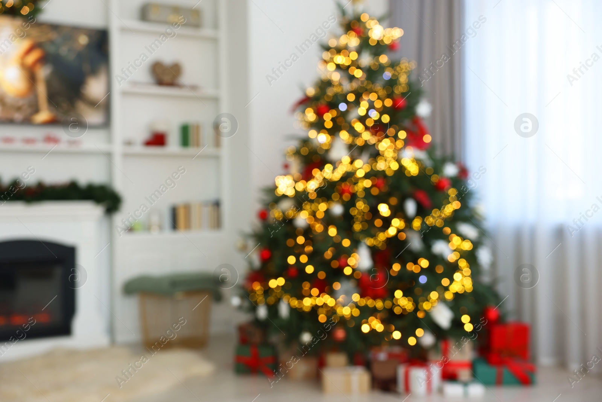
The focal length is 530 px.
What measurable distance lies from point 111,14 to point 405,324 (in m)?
3.23

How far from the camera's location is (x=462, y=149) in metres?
3.93

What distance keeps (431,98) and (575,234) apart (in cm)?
149

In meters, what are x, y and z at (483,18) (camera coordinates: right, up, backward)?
(1.28, 1.28, -3.72)

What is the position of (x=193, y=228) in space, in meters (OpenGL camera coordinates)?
(-0.91, -0.23, -4.46)

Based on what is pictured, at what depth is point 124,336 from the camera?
4.16m

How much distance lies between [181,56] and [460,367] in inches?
131

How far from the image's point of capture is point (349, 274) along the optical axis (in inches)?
118

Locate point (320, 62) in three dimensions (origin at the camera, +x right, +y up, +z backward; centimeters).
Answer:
(12, 87, -334)

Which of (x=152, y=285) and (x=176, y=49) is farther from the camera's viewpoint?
(x=176, y=49)

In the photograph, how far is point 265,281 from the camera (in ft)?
10.5

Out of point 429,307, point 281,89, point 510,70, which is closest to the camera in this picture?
point 429,307

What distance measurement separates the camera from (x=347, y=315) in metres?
2.93

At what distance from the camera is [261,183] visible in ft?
13.7

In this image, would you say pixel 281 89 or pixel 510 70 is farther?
pixel 281 89

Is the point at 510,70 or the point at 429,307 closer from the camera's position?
the point at 429,307

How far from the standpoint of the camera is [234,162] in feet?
14.7

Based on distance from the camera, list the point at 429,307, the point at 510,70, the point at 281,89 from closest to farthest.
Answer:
the point at 429,307 < the point at 510,70 < the point at 281,89

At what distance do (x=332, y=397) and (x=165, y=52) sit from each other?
3.16 metres

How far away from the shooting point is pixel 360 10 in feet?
11.2

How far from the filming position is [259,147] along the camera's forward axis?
418 centimetres

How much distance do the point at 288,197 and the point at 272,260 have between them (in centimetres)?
39

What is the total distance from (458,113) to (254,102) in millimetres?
1558
